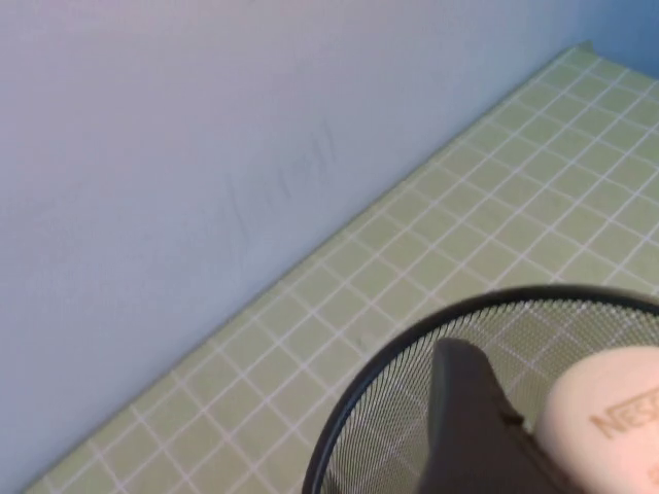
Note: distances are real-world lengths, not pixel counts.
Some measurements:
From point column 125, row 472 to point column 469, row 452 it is fifty-seven centimetres.
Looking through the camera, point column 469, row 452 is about seven centimetres away.
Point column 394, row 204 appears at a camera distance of seventy-one centimetres.
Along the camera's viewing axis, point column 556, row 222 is sixty-five centimetres out.
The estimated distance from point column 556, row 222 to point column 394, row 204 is seventeen centimetres.
